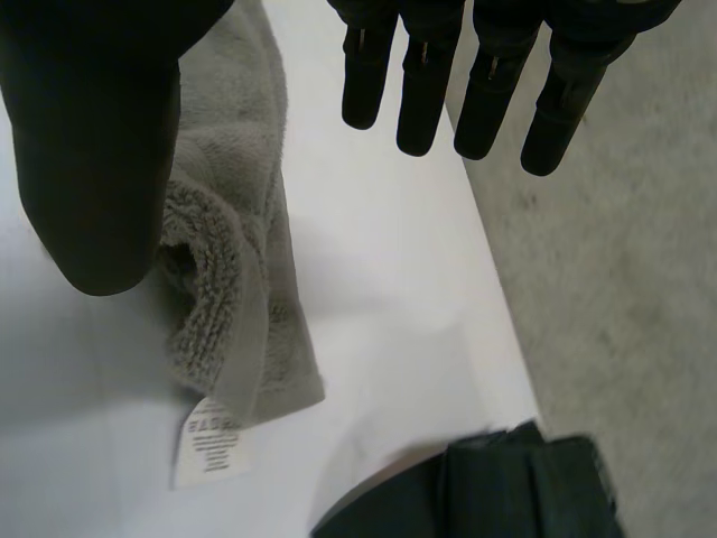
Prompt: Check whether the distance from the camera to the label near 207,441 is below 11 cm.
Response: No.

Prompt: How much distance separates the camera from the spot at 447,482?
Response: Around 26.1 cm.

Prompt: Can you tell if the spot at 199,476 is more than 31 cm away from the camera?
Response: No.

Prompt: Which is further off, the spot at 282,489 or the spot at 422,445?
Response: The spot at 422,445.

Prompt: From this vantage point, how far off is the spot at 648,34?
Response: Around 51.1 cm.

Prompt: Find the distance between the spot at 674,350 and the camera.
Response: Around 51.1 cm.

